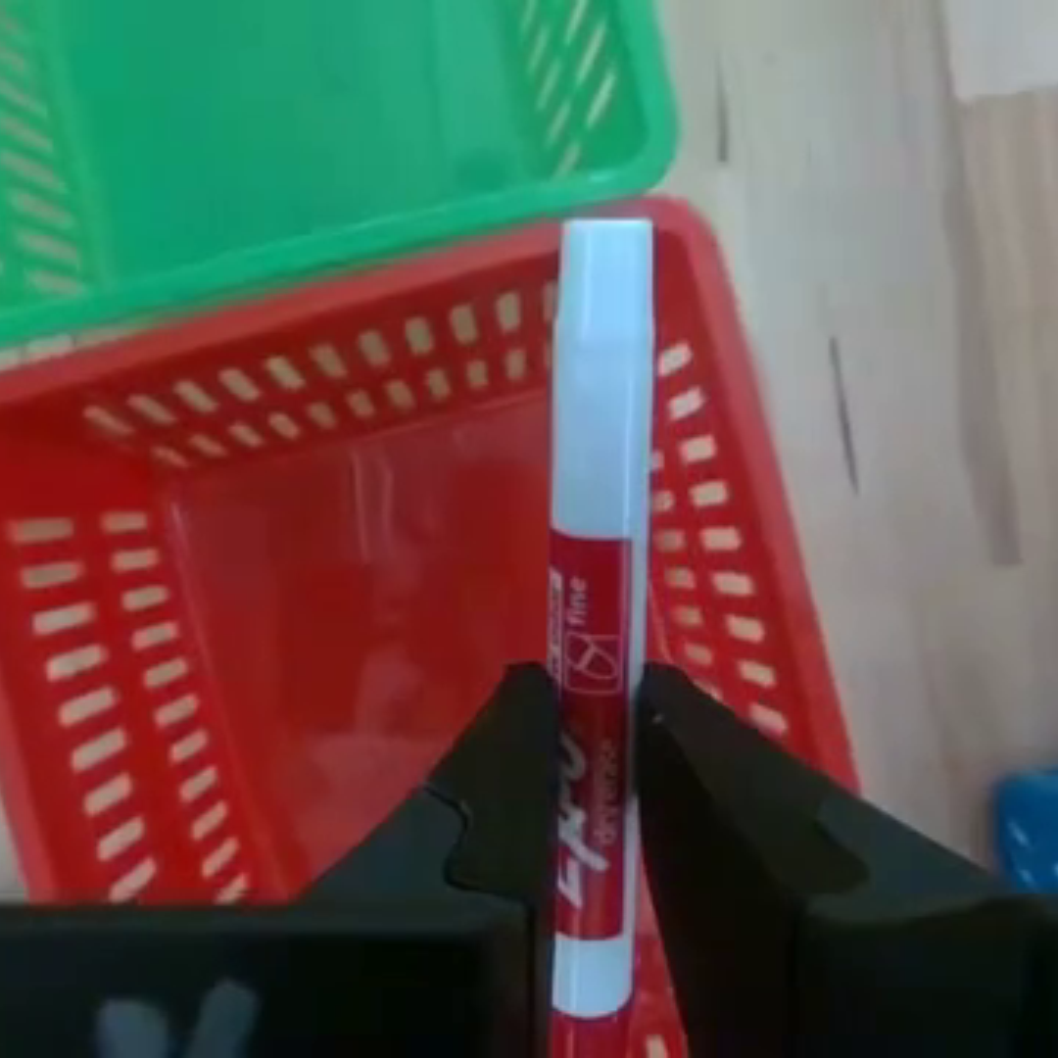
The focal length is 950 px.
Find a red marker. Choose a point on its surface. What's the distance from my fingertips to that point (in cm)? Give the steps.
Where the fingertips would meet: at (597, 697), depth ≈ 10.9 cm
Red marker: at (595, 530), depth ≈ 9.5 cm
Ahead = object depth − fingertip depth = 9.5 − 10.9 = -1.4 cm
Right of the fingertips ≈ -0.2 cm
Down from the fingertips ≈ -1.9 cm
Straight-line distance = √(ahead² + right² + down²) = √((-1.4)² + (-0.2)² + (-1.9)²) = 2.4 cm
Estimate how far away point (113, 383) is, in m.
0.132
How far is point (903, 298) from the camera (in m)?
0.184
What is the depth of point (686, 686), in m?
0.098
